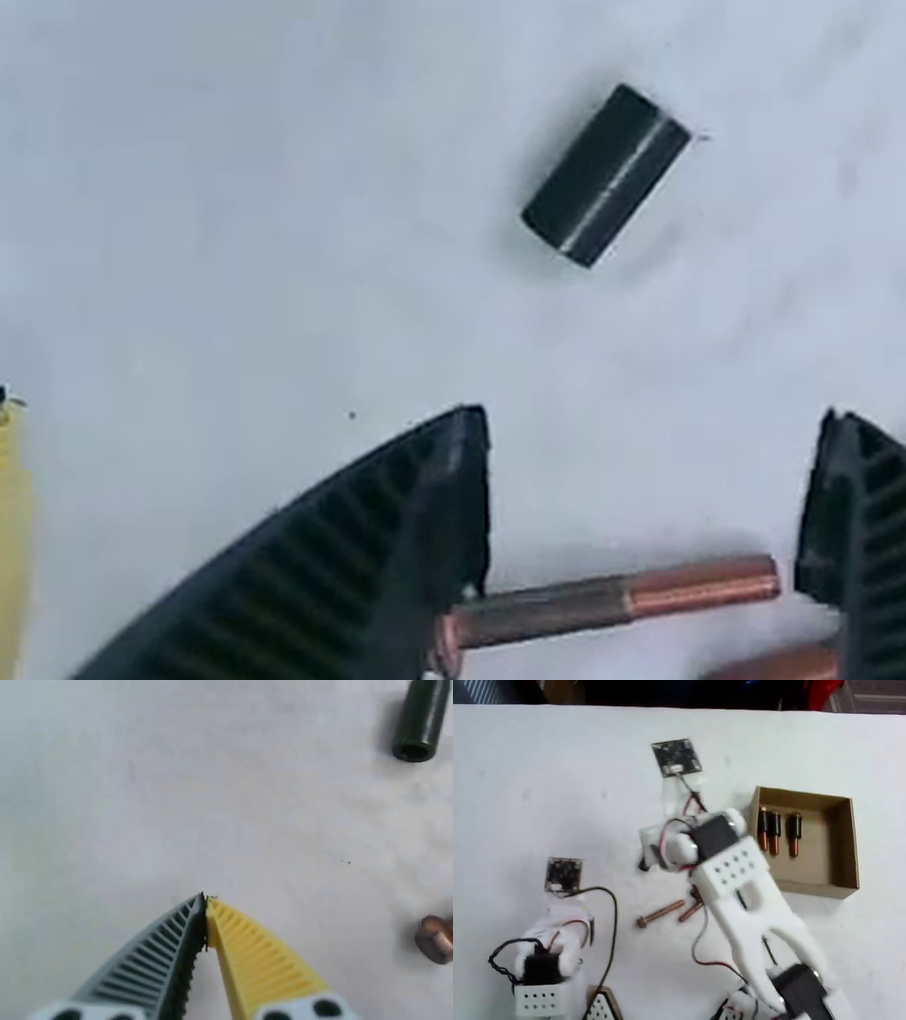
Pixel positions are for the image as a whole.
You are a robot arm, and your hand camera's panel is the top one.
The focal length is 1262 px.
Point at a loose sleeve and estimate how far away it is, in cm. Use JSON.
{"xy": [604, 175], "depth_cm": 24.5}
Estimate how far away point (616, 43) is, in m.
0.26
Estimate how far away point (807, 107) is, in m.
0.25
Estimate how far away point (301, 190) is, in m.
0.27
